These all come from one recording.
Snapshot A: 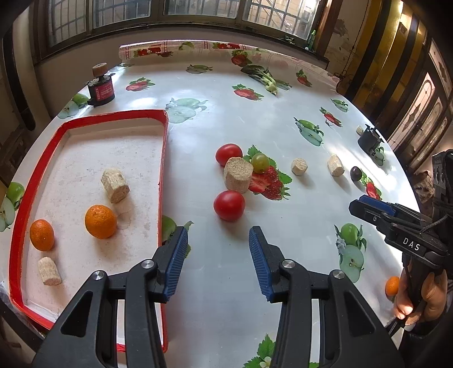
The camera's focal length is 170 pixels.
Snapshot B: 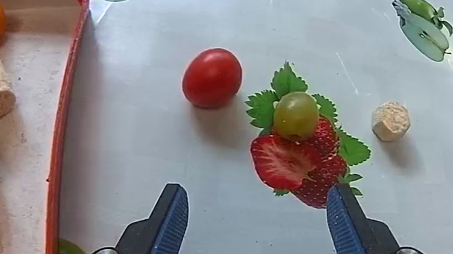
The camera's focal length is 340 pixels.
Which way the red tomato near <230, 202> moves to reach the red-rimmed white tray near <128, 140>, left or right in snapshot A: left.
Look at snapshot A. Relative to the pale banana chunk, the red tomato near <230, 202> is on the right in the image.
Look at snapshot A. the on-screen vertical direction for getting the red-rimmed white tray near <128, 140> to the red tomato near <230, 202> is down
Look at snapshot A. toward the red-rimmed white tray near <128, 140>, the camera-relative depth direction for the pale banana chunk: farther
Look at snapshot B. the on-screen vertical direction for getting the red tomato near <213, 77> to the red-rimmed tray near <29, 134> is down
